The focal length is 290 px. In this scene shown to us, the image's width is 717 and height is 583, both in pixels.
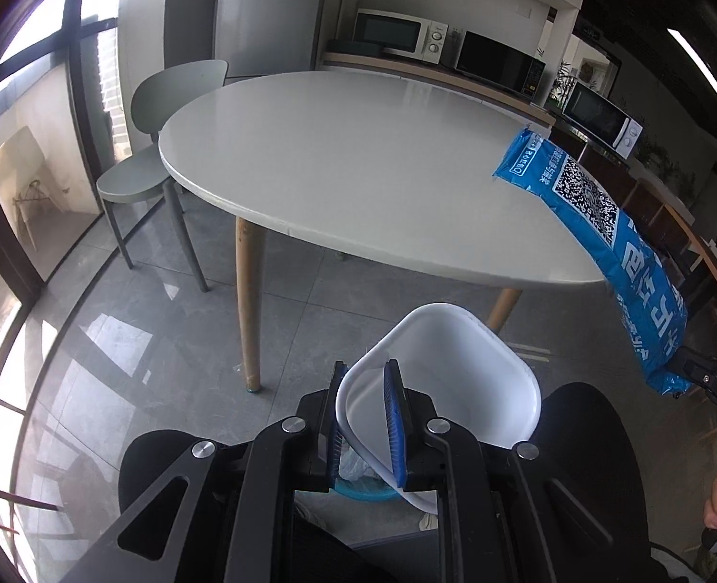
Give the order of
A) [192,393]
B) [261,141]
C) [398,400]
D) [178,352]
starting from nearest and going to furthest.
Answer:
1. [398,400]
2. [261,141]
3. [192,393]
4. [178,352]

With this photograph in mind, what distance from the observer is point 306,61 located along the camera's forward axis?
38.94 inches

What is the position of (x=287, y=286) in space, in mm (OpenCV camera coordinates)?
(-262, -18, 1053)

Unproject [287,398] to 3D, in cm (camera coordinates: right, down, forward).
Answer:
(-20.7, 30.8, 78.8)

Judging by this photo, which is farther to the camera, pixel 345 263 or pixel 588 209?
pixel 345 263

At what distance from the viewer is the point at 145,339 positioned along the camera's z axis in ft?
2.68

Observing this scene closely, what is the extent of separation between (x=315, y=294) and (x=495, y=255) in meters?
0.91

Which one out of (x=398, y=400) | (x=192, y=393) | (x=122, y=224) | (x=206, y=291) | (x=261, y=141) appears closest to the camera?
(x=398, y=400)

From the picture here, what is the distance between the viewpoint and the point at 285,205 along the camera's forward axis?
0.560 feet

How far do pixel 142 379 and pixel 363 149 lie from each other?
94.6 cm

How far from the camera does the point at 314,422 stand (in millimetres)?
82

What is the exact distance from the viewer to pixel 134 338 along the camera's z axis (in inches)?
31.87

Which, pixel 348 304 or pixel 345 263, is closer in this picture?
pixel 348 304

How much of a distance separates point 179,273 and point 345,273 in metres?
0.68

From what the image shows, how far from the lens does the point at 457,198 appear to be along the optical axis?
209 millimetres

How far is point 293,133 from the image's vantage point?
255 mm

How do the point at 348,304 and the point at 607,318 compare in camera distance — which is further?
the point at 607,318

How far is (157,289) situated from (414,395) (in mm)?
1183

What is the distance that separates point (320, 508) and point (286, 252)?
93.5 cm

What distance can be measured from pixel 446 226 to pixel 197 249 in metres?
1.21

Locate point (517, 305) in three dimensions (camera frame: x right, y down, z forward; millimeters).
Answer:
(704, 59, 1158)

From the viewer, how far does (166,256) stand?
3.504 feet

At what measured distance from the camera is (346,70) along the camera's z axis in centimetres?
108.0
